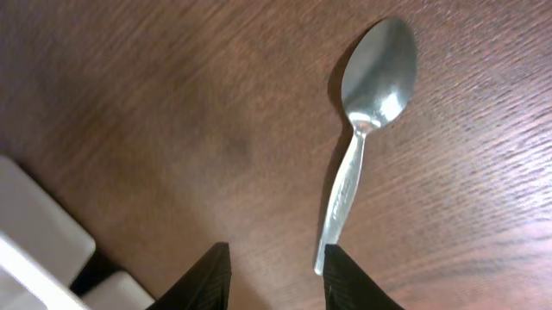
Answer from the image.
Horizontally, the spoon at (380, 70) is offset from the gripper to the right.
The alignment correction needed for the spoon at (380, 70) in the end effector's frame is 4.5 cm right and 5.4 cm up.
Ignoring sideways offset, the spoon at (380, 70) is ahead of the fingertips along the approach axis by 5.1 cm.
